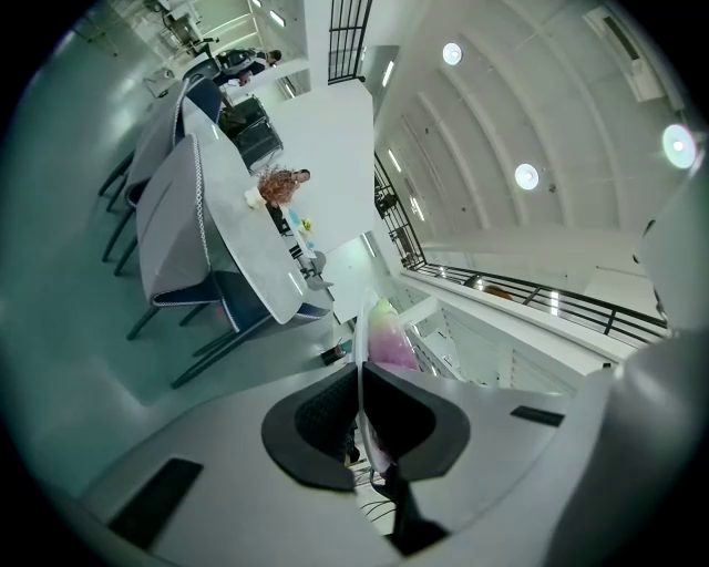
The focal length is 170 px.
Operator: How far away from the viewer does the spot at <398, 151> sit?
(a) 0.65 meters
(b) 6.59 meters
(c) 3.04 meters
(d) 1.41 meters
Robot: b
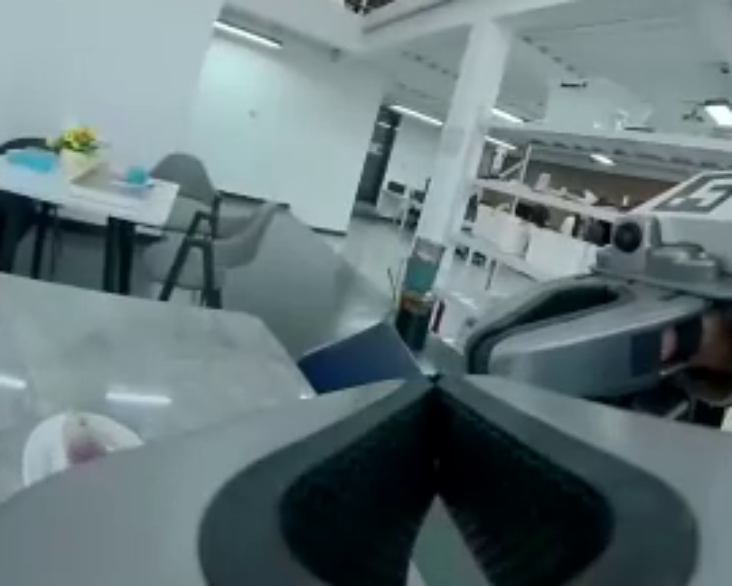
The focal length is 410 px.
Operator: How far away from the viewer does the spot at <519, 12> sit?
(a) 1.05 meters
(b) 0.49 meters
(c) 2.24 meters
Robot: c
